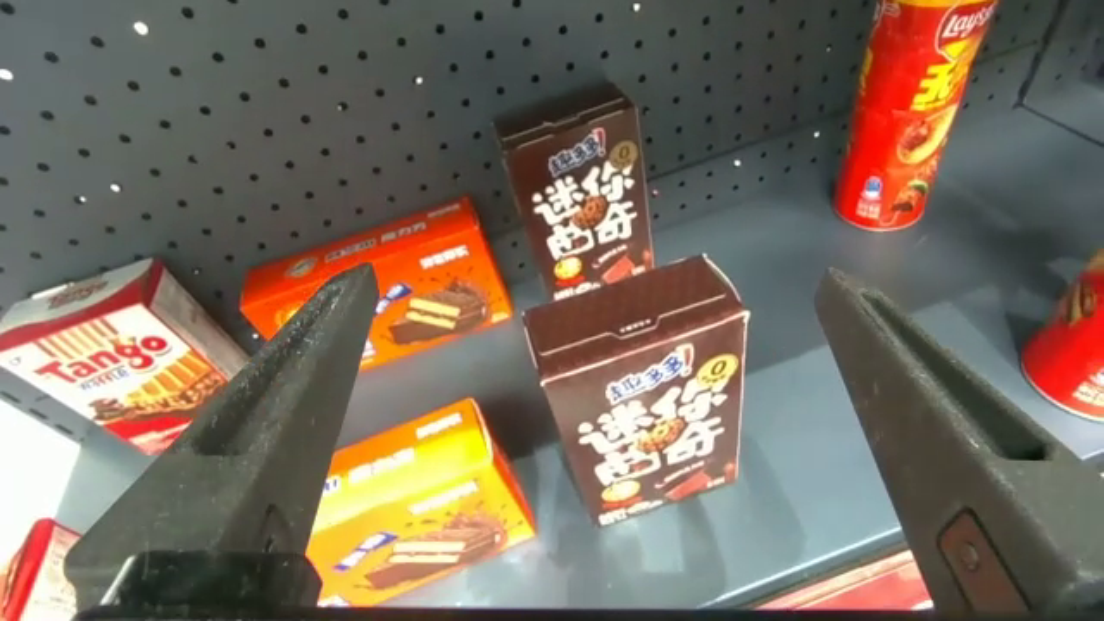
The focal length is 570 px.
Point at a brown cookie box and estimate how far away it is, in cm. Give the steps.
Pixel: (642, 395)
Edge pixels: (555, 422), (744, 360)
Apparent size = √((744 - 555)² + (422 - 360)²) = 199 px
Physical size ≈ 8.9 cm
Distance from the camera = focal length × physical size / apparent size = 570 × 8.9 / 199 = 25.5 cm
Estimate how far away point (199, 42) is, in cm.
31.1
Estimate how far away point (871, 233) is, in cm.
44.8
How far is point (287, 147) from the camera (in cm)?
36.6
